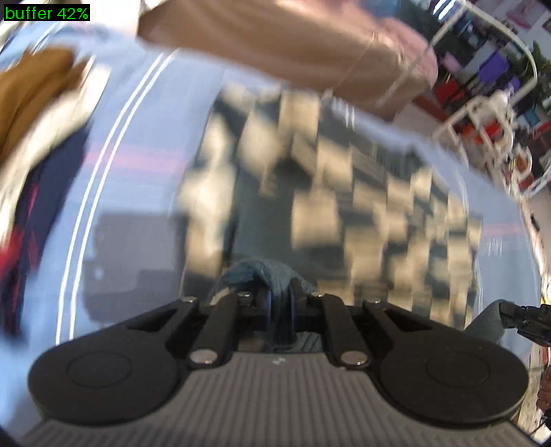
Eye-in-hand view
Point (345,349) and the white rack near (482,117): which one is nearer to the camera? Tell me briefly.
Should be point (345,349).

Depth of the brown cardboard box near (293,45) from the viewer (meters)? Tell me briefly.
Estimated at 0.836 m.

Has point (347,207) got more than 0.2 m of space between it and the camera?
yes

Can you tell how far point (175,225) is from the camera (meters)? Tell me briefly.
0.247 m.

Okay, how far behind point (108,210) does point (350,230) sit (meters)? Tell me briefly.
Depth difference is 0.054 m.

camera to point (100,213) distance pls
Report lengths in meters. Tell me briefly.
Depth: 0.214 m.

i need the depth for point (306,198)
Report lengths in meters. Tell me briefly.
Depth: 0.280 m.

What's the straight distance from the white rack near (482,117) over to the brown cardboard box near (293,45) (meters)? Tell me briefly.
It comes to 0.919 m.

